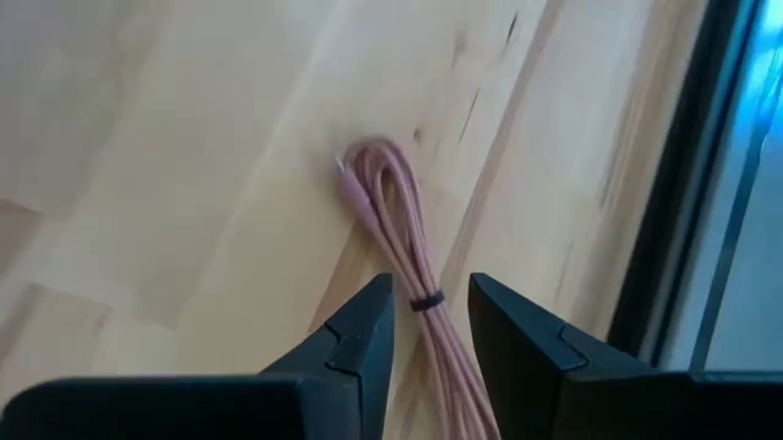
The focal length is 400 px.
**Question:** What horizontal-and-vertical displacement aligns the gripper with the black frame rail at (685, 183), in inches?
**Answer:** right 5.5 and up 0.1

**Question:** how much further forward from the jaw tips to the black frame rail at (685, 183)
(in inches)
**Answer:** 4.1

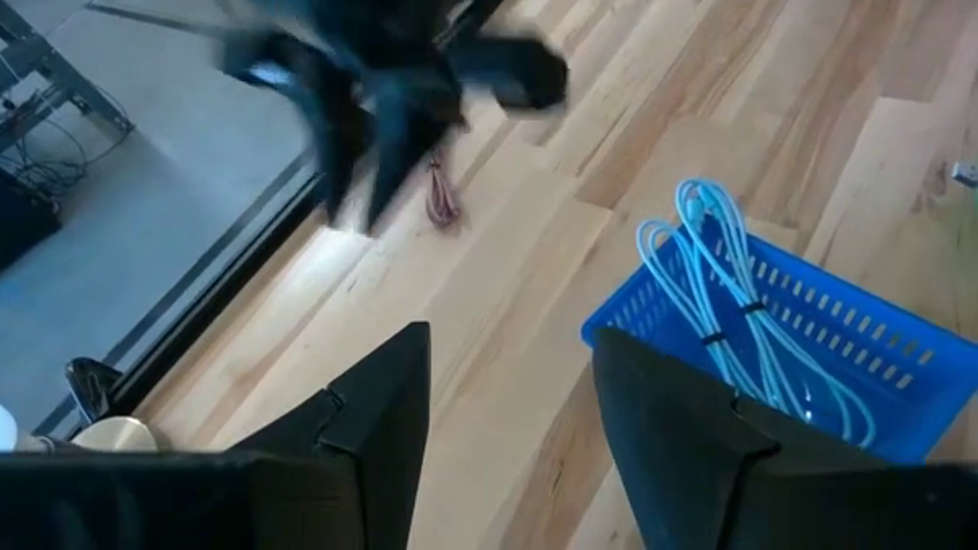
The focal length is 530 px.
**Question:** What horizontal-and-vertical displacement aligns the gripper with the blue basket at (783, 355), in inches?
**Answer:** right 7.2 and down 4.1

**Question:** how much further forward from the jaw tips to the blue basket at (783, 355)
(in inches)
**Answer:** 7.2

